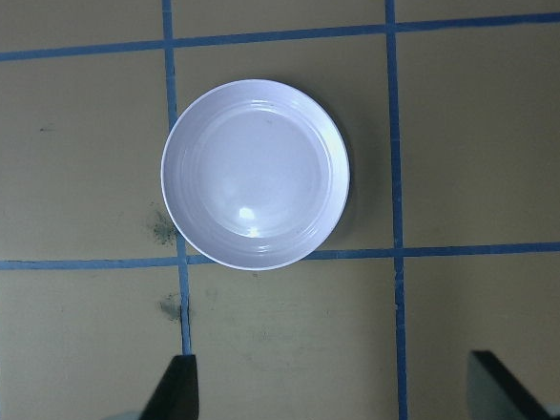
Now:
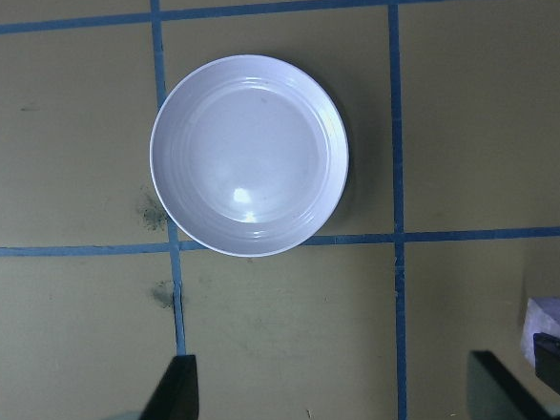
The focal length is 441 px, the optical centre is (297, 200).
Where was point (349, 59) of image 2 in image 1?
[350, 83]
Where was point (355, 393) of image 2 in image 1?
[356, 406]
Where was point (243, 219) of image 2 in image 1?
[249, 234]
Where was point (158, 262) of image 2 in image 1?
[167, 275]
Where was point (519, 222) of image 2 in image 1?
[514, 238]
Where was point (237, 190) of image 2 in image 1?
[243, 206]
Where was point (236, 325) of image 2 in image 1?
[241, 337]
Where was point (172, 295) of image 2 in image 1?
[179, 308]
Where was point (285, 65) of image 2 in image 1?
[289, 89]
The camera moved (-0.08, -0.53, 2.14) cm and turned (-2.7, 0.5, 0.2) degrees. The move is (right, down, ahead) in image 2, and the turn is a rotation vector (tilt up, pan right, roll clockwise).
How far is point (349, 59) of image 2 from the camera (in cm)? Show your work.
Match in image 1: (350, 83)
Lens distortion: small
Without the rotation = (350, 83) rotated by (2.7, -0.5, -0.2) degrees = (346, 60)
Parallax in x = 346 − 349 = -3 px, too small to triangulate
Estimated depth ≈ 44.4 cm
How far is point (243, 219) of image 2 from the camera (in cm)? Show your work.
Match in image 1: (249, 234)
Lens distortion: small
Without the rotation = (249, 234) rotated by (2.7, -0.5, -0.2) degrees = (245, 213)
Parallax in y = 213 − 219 = -6 px, too small to triangulate
Estimated depth ≈ 46.6 cm
